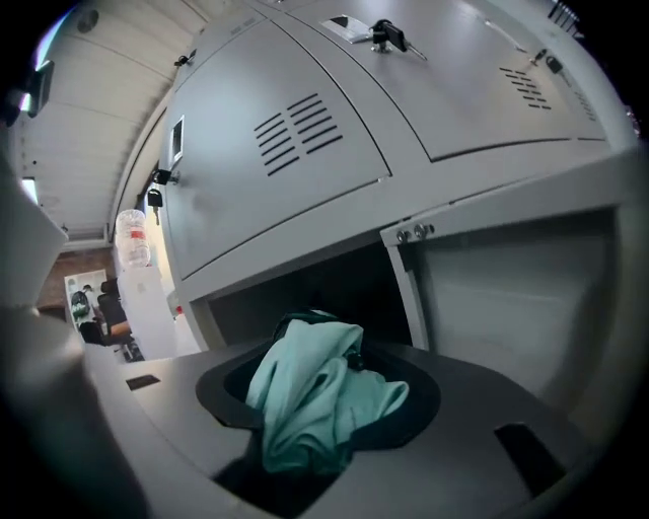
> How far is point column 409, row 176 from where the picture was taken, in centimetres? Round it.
around 9 cm
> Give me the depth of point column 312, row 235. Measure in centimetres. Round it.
around 11 cm
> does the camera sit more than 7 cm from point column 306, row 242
yes
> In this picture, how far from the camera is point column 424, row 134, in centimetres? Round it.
around 8 cm
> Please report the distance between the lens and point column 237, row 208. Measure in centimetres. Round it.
around 12 cm
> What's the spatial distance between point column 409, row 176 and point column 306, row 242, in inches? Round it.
around 3 in
